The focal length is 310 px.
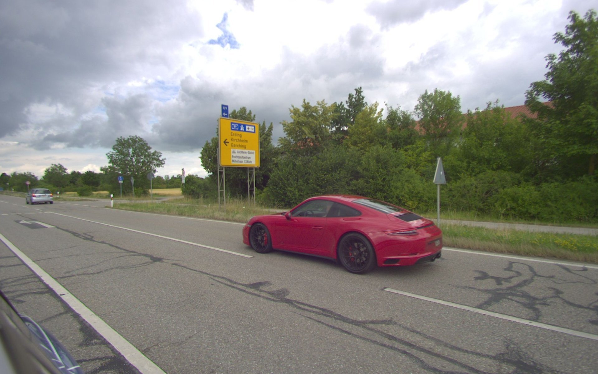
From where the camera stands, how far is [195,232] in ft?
33.1

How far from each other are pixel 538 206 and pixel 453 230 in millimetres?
10935

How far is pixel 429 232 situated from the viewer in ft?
14.6

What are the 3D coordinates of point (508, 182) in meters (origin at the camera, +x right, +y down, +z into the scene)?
(9.59, -0.16, 13.91)

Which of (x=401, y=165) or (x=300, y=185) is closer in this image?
(x=401, y=165)

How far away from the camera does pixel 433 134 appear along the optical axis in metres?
21.2

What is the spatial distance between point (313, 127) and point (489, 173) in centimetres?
1214

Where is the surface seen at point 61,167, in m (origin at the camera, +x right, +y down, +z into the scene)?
(-50.66, -3.94, 67.70)

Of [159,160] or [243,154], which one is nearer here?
[243,154]

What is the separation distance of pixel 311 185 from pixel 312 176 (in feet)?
3.23

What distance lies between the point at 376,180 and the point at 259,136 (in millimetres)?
6861

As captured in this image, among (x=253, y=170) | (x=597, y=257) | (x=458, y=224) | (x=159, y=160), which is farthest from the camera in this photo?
(x=159, y=160)

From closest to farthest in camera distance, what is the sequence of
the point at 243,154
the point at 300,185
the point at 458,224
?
1. the point at 458,224
2. the point at 243,154
3. the point at 300,185

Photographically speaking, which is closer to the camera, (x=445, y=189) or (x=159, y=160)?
(x=445, y=189)

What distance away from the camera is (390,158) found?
17088mm

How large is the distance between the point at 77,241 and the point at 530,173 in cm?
1949

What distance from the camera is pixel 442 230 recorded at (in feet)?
14.4

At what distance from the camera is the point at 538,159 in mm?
16191

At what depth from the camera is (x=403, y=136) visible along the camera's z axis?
2083 centimetres

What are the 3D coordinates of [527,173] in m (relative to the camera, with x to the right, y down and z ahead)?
(12.15, -0.63, 16.17)

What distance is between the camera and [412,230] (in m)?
4.51

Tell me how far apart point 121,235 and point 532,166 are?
18495 mm

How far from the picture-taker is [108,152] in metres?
43.9
